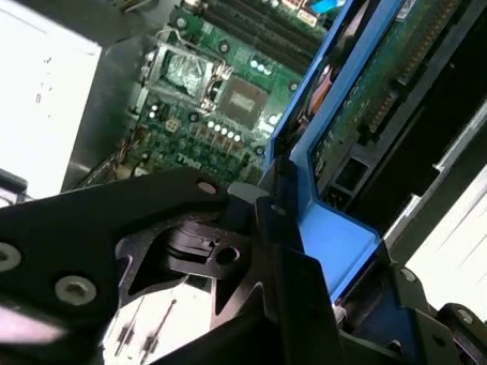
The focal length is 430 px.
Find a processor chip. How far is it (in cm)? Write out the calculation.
Pixel: (244, 101)
Endpoints: (223, 93), (260, 111)
Apparent span = √((260 - 223)² + (111 - 93)²) = 41 px
Physical span ≈ 4.0 cm
Depth = focal length · physical span / apparent span = 430 · 4.0 / 41 = 42.0 cm
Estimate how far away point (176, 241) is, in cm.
10.4
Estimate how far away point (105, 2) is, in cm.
37.3
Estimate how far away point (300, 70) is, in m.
0.403
